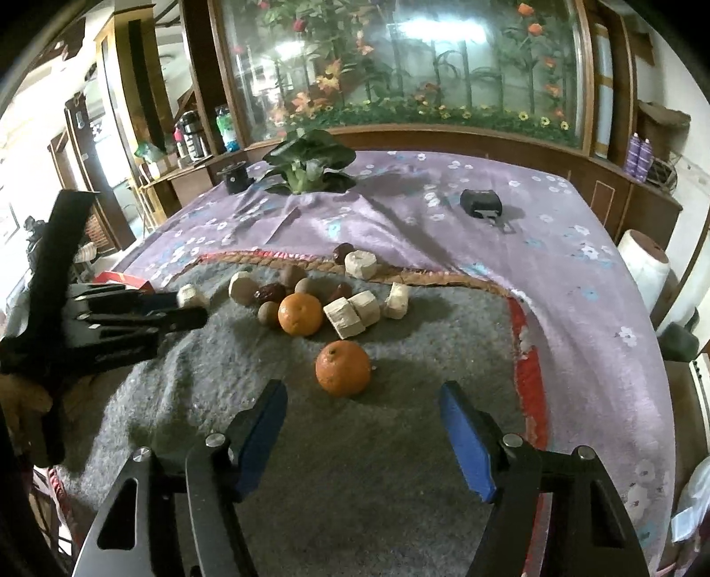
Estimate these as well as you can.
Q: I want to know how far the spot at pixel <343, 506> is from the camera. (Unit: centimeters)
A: About 12.1 centimeters from the camera.
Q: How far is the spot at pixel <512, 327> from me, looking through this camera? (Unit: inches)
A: Maybe 6.9 inches.
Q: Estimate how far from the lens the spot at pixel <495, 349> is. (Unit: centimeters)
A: Around 17.4 centimeters.
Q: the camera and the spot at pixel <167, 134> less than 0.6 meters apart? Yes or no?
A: no
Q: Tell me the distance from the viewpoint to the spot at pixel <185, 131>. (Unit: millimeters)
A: Maybe 1281 millimeters.
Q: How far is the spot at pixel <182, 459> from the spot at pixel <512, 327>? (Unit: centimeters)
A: Straight line: 20.5 centimeters.
